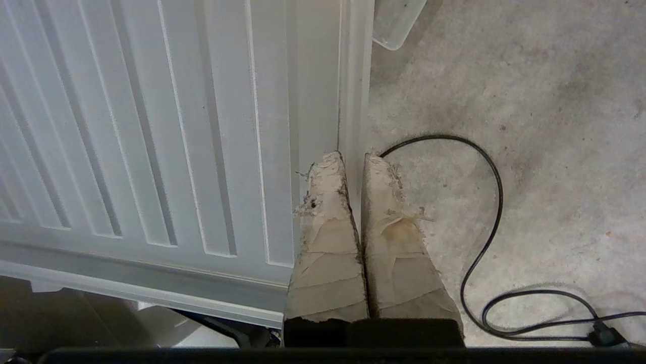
**How far is it from point (618, 284) over to point (415, 105)?
(A) 48.4 cm (B) 32.7 cm**
A

**Is the separation between point (491, 208) and the camera under 32 cm?
(A) Yes (B) No**
B

**What is the distance between the camera and point (507, 265)?
(A) 79.8 cm (B) 116.4 cm (C) 54.8 cm (D) 37.6 cm**
C

**Point (526, 44) — depth?
(A) 24.2 cm (B) 13.7 cm (C) 42.6 cm (D) 7.8 cm**
C

**Not the pixel distance, the real one: how far is point (491, 208) from point (507, 265)?
(A) 2.8 cm (B) 4.6 cm (C) 11.9 cm (D) 7.4 cm**
C

